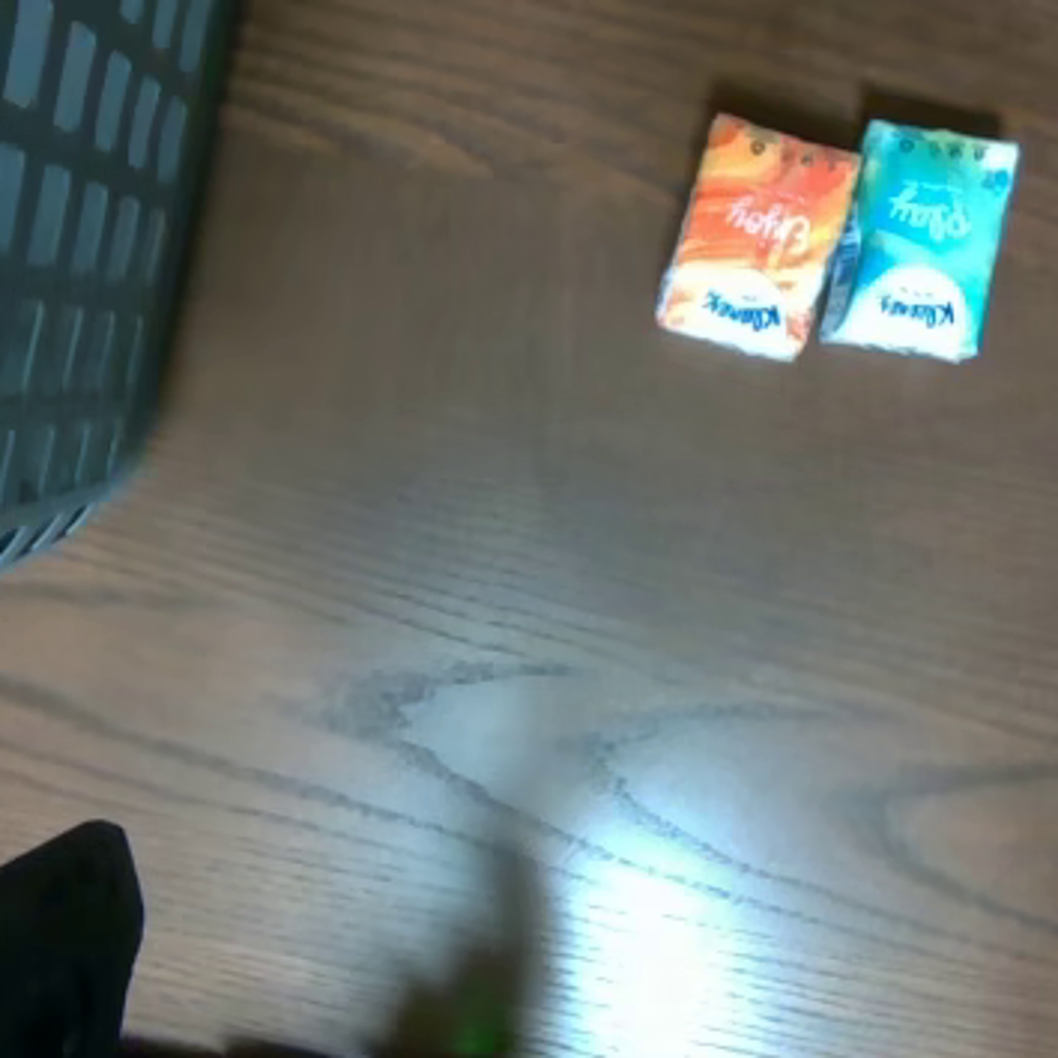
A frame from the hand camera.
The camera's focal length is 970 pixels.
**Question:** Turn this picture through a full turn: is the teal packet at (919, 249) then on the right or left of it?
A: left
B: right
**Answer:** B: right

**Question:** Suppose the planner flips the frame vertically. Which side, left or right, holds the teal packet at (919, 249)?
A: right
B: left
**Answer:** A: right

